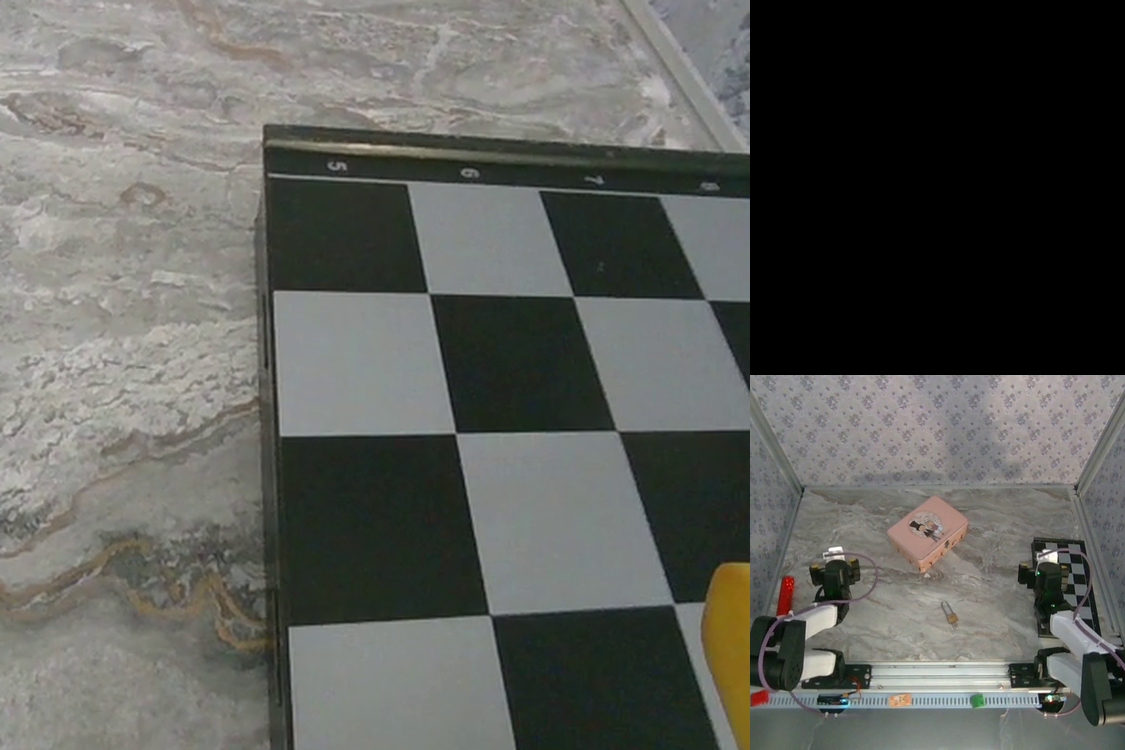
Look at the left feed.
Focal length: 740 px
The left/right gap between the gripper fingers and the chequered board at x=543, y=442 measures 0.045 m right.
